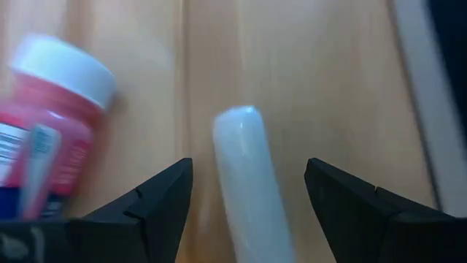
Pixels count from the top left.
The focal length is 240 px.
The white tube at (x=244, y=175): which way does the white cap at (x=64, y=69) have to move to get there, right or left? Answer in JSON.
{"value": "right"}
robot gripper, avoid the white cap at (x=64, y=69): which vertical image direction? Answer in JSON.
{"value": "down"}
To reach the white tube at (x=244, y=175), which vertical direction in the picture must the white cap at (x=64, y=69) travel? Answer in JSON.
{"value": "down"}
